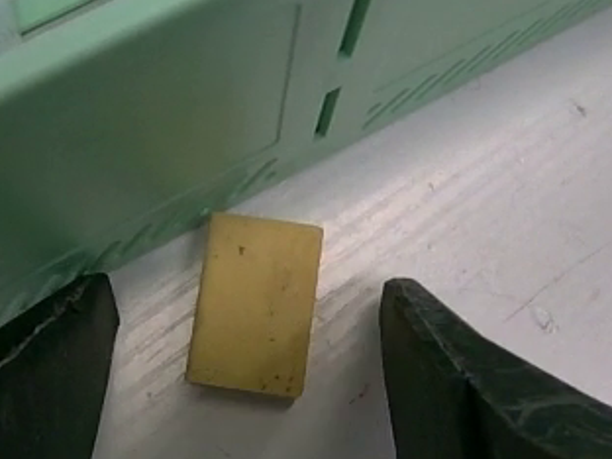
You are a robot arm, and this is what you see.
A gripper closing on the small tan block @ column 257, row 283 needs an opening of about 2cm.
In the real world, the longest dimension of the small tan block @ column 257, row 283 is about 3cm.
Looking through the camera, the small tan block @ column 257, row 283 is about 14cm away.
